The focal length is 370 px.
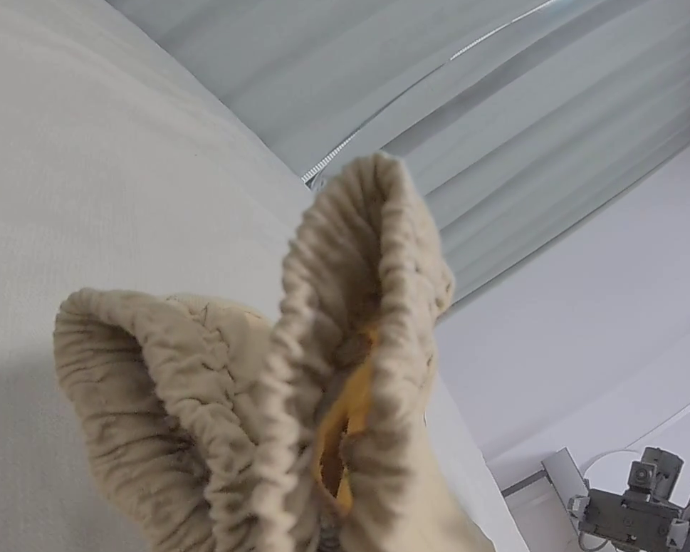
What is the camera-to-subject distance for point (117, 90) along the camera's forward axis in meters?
0.344

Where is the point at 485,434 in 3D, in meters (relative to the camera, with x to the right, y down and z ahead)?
(0.863, 0.889, 2.009)

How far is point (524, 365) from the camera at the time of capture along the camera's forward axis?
2.045 metres

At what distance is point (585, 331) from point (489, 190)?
3.323ft

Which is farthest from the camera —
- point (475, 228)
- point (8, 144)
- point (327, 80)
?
point (475, 228)

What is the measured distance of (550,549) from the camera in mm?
1864

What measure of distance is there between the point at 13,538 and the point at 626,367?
251.9 cm

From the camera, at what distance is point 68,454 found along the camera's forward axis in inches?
3.58

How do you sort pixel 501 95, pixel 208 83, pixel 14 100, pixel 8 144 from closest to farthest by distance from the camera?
1. pixel 8 144
2. pixel 14 100
3. pixel 208 83
4. pixel 501 95

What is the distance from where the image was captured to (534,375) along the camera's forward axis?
2.014m

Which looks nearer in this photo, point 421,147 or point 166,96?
point 166,96

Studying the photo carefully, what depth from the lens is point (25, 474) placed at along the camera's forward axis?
74 mm

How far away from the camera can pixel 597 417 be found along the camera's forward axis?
77.44 inches

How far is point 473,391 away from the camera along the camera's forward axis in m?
2.095

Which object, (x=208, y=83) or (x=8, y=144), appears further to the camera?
(x=208, y=83)

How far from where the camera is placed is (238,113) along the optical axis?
111.8 centimetres

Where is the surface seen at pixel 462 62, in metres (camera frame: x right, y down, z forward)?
(0.415, -0.751, 1.239)

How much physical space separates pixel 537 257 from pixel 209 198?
87.94 inches

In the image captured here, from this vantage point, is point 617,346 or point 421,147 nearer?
point 421,147

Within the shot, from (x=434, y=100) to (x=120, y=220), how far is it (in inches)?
52.78

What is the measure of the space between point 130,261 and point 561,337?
231.1cm

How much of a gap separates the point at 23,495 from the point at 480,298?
92.59 inches

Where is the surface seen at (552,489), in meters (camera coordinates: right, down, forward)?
(1.410, 1.289, 2.004)
